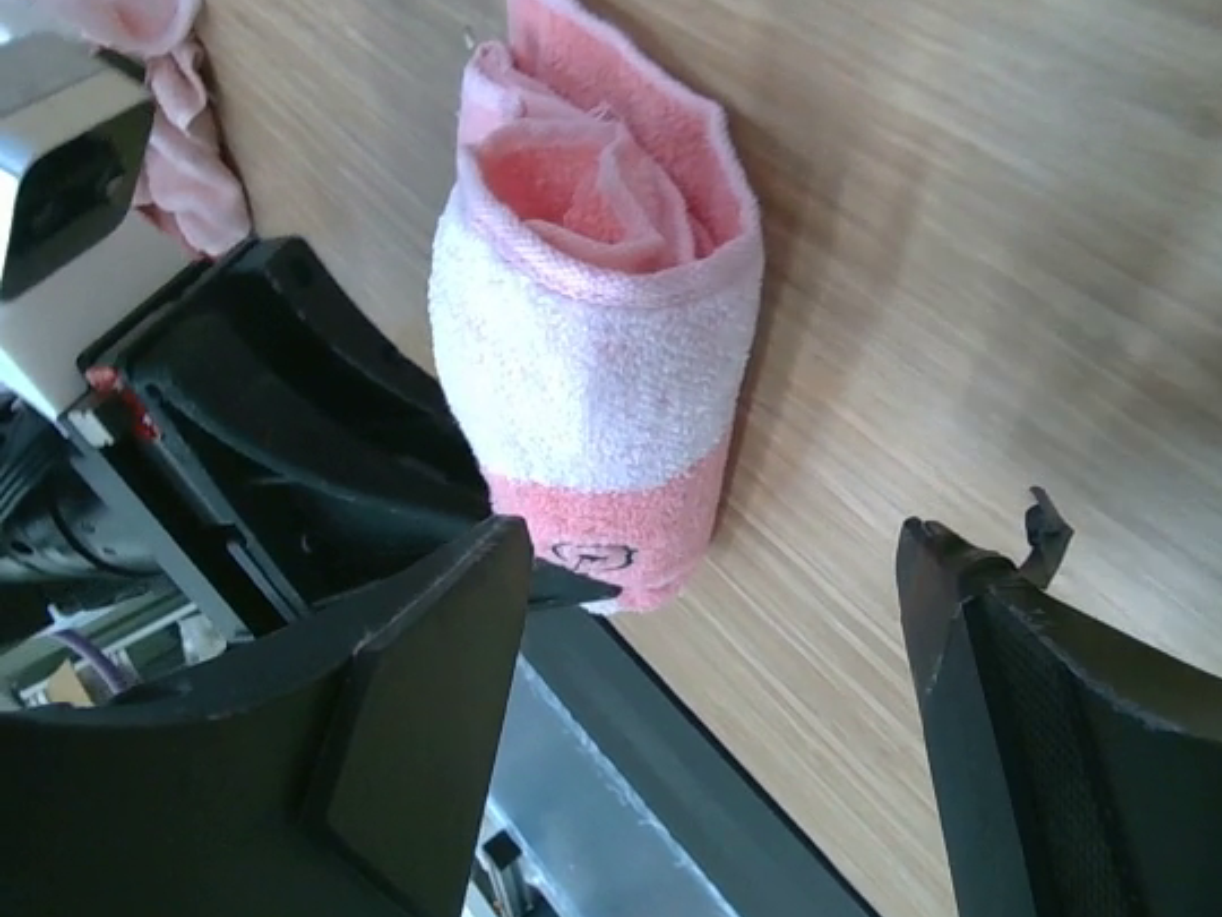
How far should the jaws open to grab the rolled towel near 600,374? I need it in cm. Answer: 6.5cm
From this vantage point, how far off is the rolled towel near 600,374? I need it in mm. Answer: 169mm
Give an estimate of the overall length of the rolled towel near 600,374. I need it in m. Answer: 0.116m
